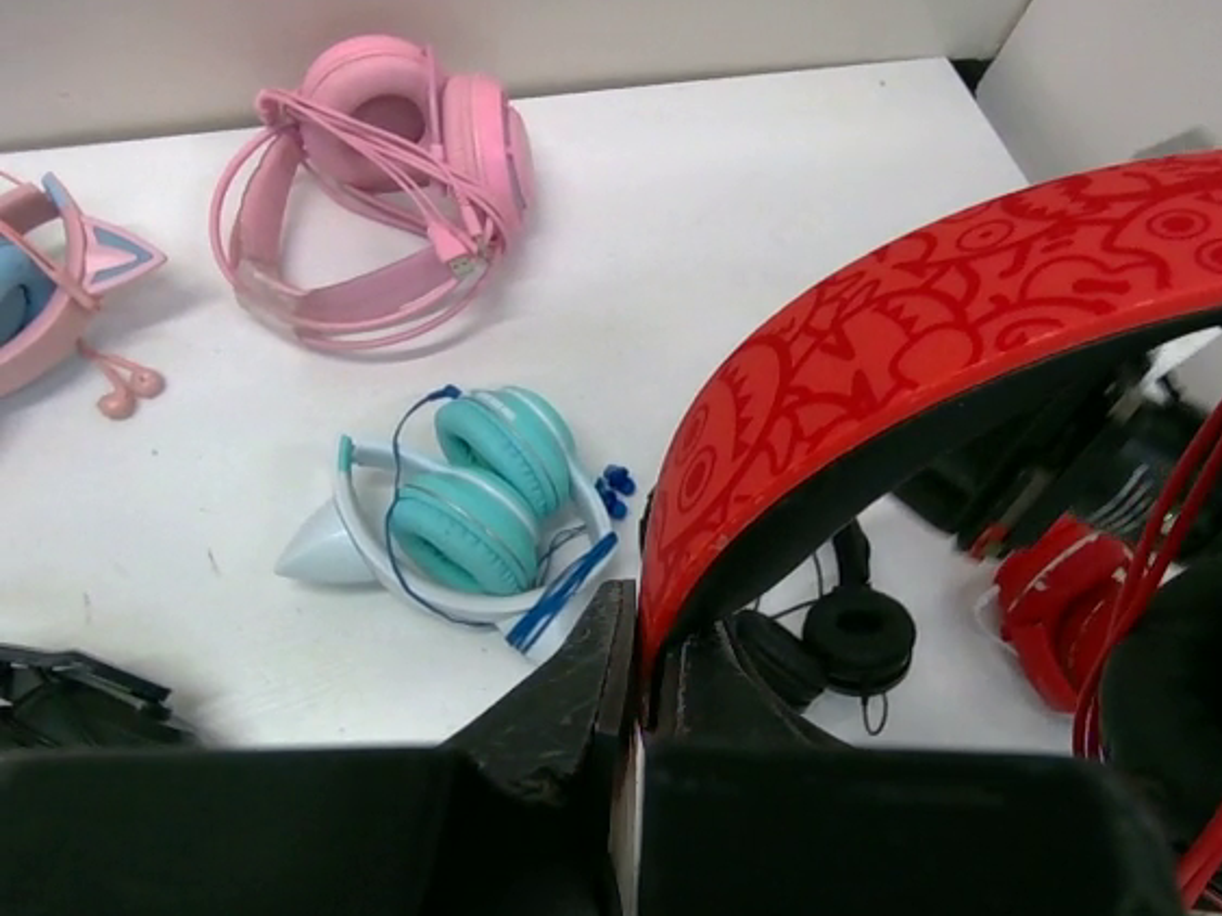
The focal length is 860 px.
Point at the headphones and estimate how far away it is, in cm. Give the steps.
Pixel: (378, 124)
Edge pixels: (299, 342), (437, 66)
Span in the image = √((437 - 299)² + (342 - 66)²) = 309 px
Actual span ≈ 19.4 cm
Distance from the camera = focal length · actual span / span in the image = 860 · 19.4 / 309 = 54.0 cm
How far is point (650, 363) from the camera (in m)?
0.609
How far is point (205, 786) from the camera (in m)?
0.033
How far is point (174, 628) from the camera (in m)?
0.465
